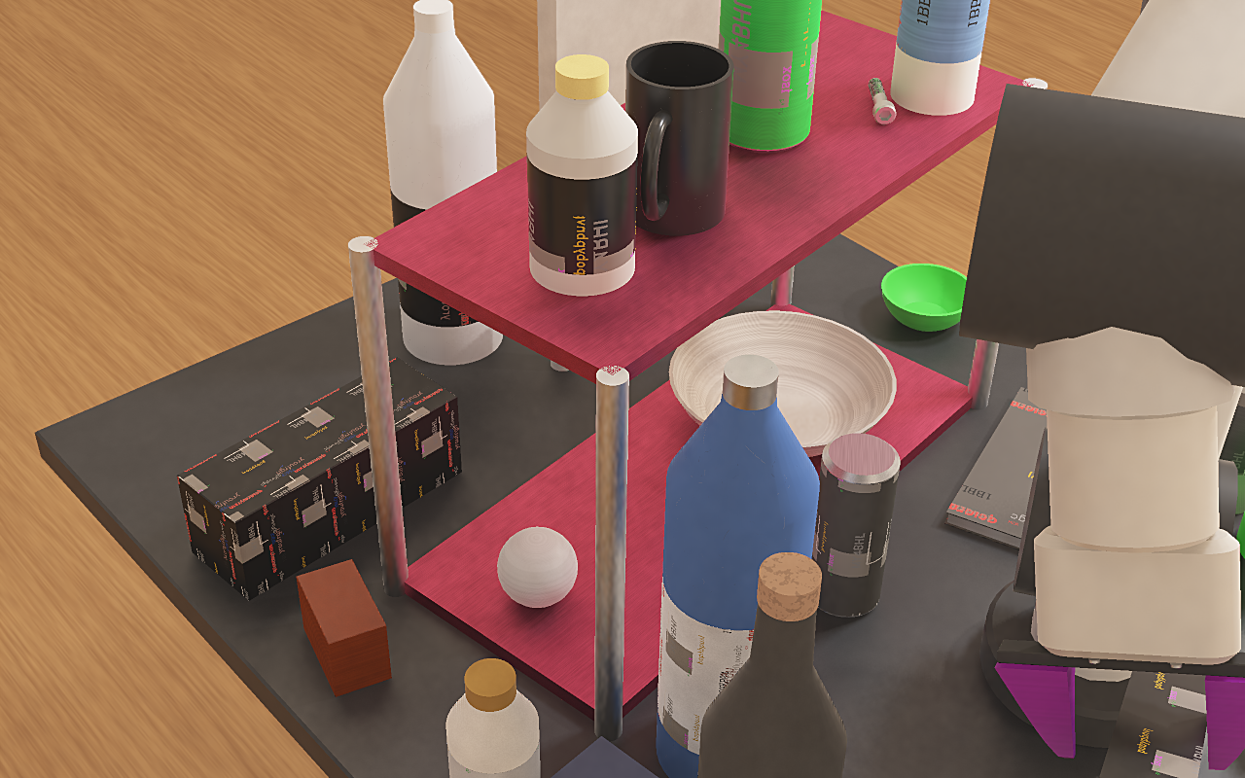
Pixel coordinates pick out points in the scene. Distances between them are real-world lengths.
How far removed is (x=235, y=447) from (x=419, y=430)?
13.6 cm

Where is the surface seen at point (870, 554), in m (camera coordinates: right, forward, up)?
(0.172, 1.142, -0.115)

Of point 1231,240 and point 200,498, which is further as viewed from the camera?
point 200,498

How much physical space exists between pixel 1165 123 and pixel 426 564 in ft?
2.282

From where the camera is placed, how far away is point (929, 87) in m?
1.152

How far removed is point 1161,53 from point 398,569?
0.677 meters

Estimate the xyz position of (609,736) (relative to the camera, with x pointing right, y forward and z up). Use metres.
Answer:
(-0.009, 1.086, -0.230)

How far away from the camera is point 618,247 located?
3.170 ft

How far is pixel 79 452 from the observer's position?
4.322ft

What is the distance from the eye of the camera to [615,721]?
1.078 m

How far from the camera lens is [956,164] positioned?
3.067 meters

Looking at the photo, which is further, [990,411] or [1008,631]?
[990,411]

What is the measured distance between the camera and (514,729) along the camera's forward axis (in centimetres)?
96.4

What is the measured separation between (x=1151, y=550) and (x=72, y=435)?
933mm

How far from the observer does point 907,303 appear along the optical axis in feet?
4.898

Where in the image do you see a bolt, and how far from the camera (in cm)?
(881, 103), 114.4 cm

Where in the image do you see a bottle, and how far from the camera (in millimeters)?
(438, 166), 1298 millimeters

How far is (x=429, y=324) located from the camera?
139.4cm

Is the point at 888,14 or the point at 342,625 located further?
the point at 888,14
